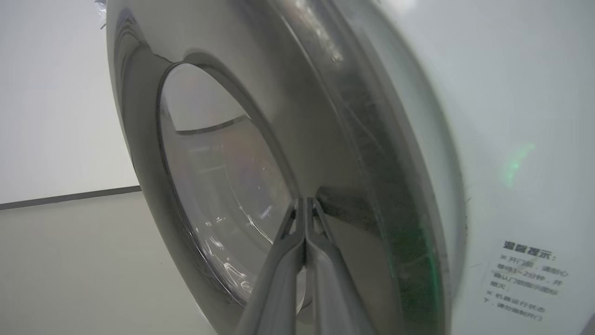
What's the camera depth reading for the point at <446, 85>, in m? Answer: It's about 0.137 metres away.
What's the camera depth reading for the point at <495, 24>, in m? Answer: It's about 0.104 metres away.
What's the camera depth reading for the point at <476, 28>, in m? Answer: It's about 0.113 metres away.
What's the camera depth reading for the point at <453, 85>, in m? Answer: It's about 0.134 metres away.
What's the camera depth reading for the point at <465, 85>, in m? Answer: It's about 0.129 metres away.
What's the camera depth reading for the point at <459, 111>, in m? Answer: It's about 0.136 metres away.
